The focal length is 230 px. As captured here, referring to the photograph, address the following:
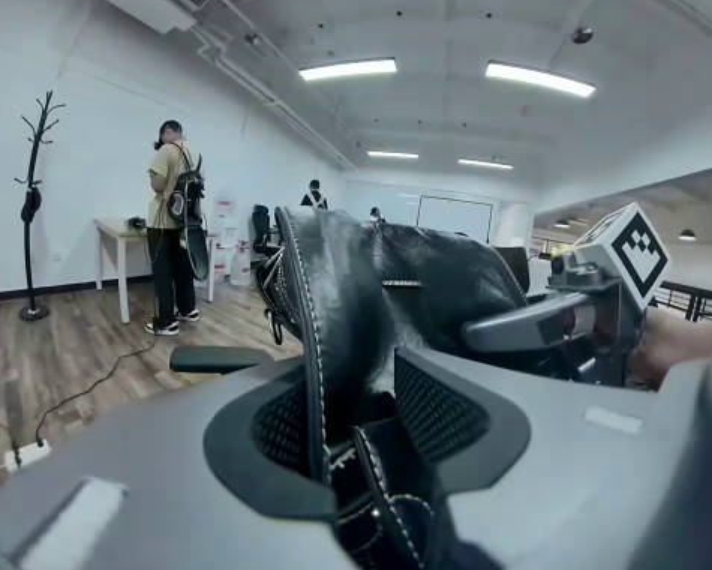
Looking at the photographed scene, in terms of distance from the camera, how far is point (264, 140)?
3.221 m

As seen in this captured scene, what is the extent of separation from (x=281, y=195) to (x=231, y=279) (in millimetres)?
2030

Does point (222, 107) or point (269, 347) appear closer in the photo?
point (269, 347)

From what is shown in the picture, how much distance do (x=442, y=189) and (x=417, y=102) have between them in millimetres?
2137

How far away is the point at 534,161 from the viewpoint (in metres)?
4.119

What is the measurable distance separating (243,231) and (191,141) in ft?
5.177

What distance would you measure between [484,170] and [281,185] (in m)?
4.725

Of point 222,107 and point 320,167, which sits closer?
point 222,107

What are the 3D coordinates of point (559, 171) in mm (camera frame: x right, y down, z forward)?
(4524, -2316, 3503)

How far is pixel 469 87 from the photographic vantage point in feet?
8.460

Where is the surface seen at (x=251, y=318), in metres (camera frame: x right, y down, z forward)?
(-1.005, 0.344, 2.097)

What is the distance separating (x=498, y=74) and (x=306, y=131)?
338.5 cm

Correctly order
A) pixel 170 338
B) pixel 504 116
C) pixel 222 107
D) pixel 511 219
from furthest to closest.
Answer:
pixel 511 219 → pixel 504 116 → pixel 222 107 → pixel 170 338

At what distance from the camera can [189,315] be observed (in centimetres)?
174.7

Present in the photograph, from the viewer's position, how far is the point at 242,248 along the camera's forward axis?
111.00 inches

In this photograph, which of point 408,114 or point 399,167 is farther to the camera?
point 399,167

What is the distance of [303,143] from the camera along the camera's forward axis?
4.180 m

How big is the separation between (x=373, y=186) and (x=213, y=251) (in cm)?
421.3

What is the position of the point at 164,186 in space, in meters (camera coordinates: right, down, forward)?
(-1.327, -0.617, 1.184)

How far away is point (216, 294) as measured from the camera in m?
2.440

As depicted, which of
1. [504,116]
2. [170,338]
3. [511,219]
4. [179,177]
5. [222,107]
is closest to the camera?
[179,177]

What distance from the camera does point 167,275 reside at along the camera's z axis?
140.9 centimetres

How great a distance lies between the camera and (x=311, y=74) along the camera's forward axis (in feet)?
6.332
